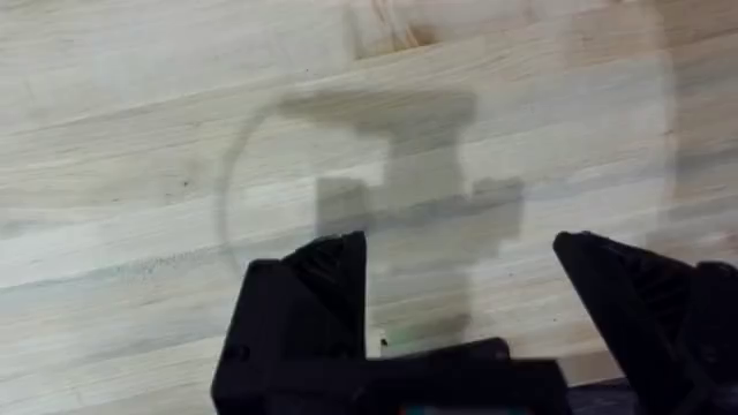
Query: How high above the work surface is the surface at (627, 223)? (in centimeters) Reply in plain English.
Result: Measured up from the work surface, the surface at (627, 223) is at 0.0 cm.
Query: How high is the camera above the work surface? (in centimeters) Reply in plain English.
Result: The lens's height over the work surface is 39.0 cm.
